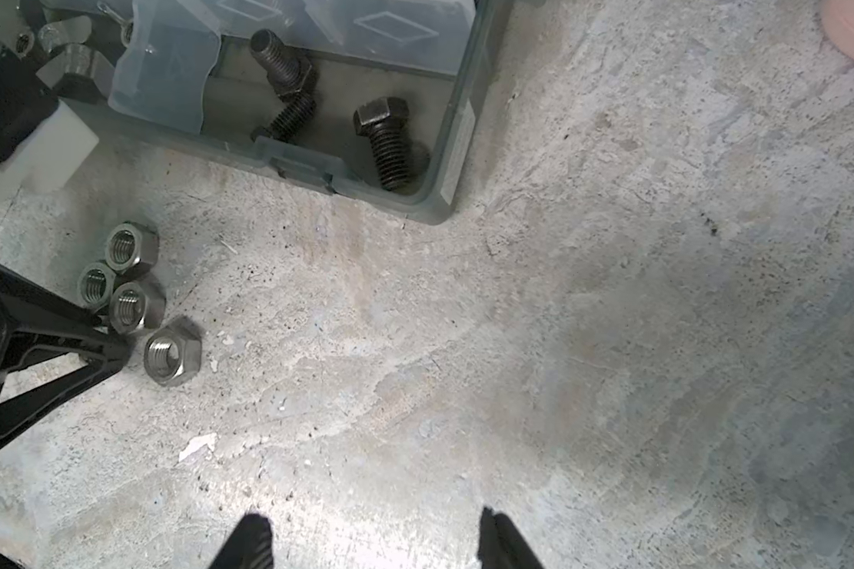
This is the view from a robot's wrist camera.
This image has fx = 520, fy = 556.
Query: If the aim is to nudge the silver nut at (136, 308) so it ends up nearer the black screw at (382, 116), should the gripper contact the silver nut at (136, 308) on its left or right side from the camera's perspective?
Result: left
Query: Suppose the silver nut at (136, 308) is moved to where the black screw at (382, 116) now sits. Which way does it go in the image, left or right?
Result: right
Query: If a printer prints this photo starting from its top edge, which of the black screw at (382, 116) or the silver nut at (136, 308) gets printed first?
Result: the black screw
